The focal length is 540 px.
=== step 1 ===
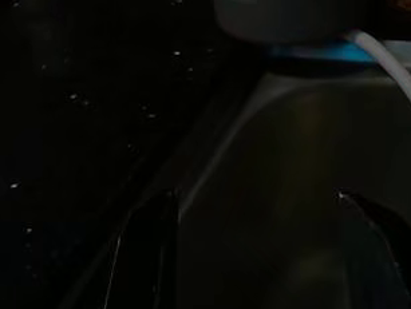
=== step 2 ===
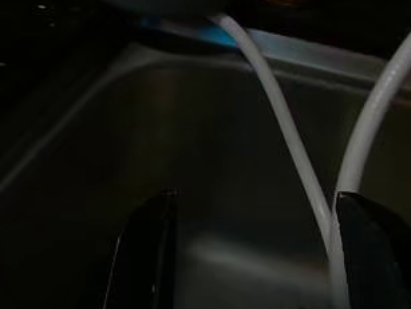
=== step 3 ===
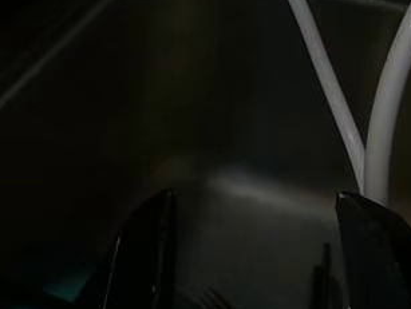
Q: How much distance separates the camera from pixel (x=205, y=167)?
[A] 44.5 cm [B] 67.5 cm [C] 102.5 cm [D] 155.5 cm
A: A
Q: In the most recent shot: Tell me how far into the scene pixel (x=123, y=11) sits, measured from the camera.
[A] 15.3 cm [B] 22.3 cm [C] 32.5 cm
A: C
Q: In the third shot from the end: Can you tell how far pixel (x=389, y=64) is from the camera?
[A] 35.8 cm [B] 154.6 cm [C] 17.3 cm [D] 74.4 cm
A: A
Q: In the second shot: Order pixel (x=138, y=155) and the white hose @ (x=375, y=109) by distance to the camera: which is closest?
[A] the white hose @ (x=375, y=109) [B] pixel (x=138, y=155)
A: A
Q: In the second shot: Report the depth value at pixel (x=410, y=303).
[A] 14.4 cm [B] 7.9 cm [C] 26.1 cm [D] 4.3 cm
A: B
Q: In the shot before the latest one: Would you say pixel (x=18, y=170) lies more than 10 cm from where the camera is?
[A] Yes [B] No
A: A
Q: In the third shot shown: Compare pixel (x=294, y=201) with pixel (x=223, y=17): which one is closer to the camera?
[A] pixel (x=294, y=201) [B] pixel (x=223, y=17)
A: B
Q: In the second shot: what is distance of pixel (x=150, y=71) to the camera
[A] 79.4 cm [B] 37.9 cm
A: B
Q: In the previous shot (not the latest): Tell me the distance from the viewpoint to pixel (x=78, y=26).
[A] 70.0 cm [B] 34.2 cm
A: B
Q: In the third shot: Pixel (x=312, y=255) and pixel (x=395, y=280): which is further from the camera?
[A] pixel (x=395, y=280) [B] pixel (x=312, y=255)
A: B
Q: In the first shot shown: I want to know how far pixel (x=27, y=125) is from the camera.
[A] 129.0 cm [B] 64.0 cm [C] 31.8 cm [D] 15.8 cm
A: C
